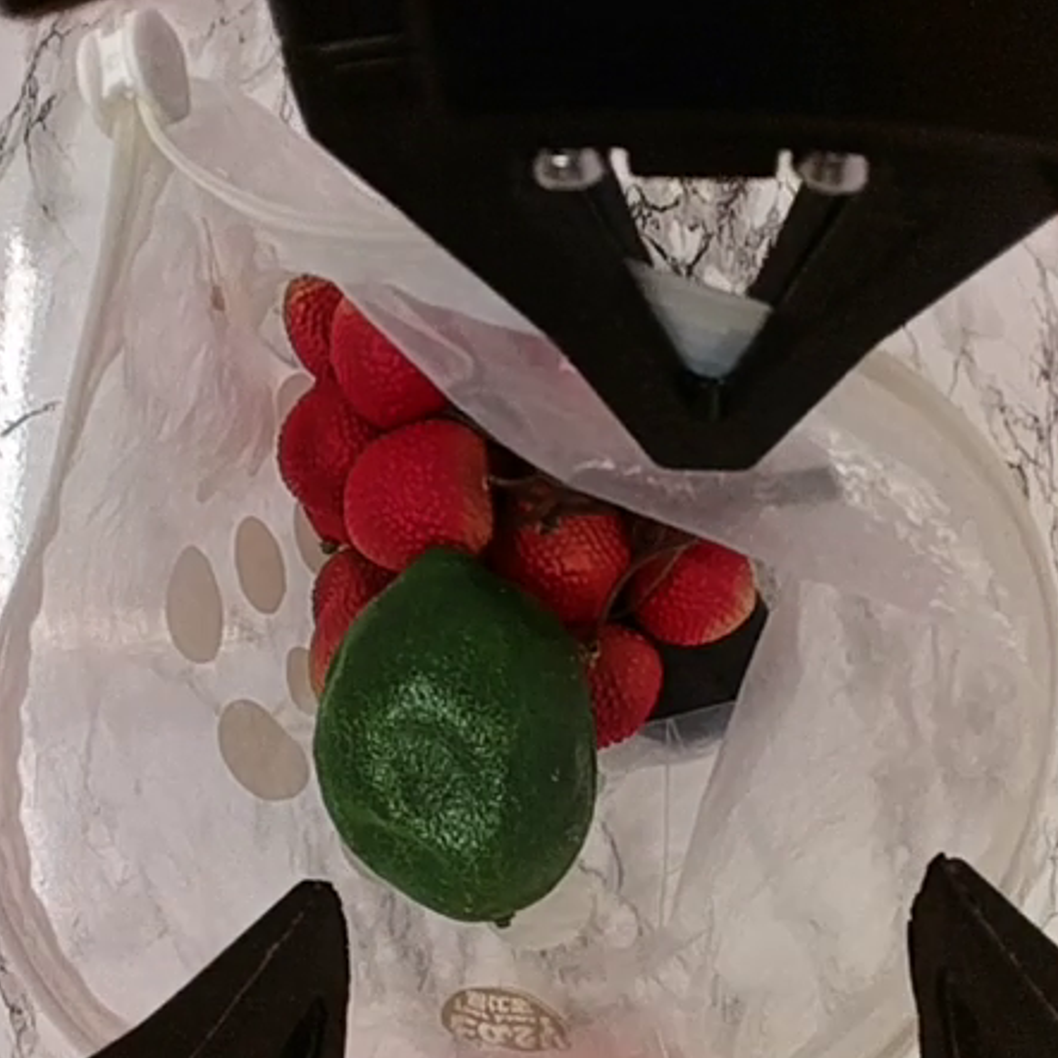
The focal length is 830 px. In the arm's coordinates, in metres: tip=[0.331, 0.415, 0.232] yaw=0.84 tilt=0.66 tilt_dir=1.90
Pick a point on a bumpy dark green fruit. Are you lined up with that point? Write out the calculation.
Bumpy dark green fruit: pixel (457, 732)
Where the gripper would land if lowered straight down: (501, 803)
Offset right in the image ≈ -0.008 m
Offset up in the image ≈ 0.015 m
Image right, in the arm's axes = (cos(yaw), sin(yaw)) = (cos(0.84), sin(0.84)) = (0.667, 0.745)
Image up, in the arm's axes = (-sin(yaw), cos(yaw)) = (-0.745, 0.667)
Move = offset right × image right + offset up × image up = -0.008 × (0.667, 0.745) + 0.015 × (-0.745, 0.667) = (-0.017, 0.004) m
Target = tip + move = (0.331, 0.415) + (-0.017, 0.004) = (0.314, 0.419) m
Length of the move = √((-0.017)² + 0.004²) = 0.017 m
Lined up (within 0.02 m)? 0.017 < 0.02, so yes
